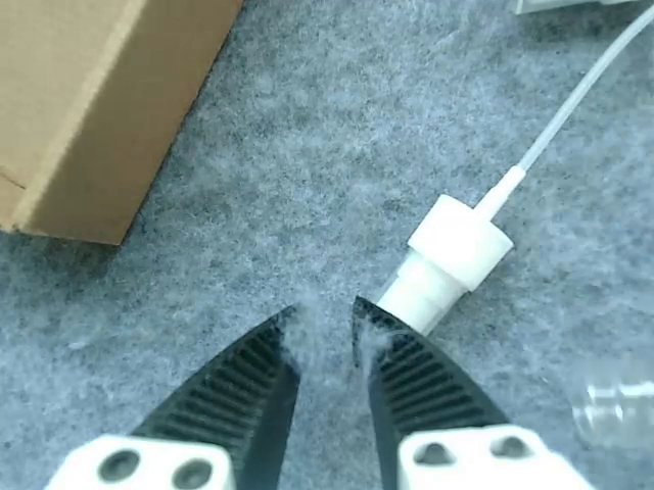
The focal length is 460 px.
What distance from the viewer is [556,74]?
0.14 meters

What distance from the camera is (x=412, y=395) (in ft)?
0.31

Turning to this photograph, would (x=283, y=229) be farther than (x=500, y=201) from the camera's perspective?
Yes

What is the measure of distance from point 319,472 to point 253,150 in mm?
100

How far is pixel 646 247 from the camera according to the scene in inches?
5.01

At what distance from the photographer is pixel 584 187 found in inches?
5.15

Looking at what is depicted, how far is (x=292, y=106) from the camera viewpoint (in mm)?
147

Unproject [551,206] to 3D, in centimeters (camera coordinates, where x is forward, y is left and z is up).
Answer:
(13.2, -6.4, 1.1)

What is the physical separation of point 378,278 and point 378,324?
0.089 ft

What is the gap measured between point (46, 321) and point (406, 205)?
0.409 feet

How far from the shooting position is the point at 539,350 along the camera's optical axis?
0.13 m

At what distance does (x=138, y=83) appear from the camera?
12.1 centimetres

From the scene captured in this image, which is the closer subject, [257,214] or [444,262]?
[444,262]

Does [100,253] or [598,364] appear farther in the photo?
[100,253]

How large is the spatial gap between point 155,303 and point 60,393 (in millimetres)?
44

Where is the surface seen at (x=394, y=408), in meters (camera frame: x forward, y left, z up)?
(0.093, -0.014, -0.033)

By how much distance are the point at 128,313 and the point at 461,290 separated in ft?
0.34

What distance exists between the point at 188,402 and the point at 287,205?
0.229 feet

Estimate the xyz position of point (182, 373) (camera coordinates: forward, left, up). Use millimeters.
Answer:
(146, 46, -41)

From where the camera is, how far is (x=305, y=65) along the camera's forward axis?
0.15 m

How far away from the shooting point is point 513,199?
0.438ft
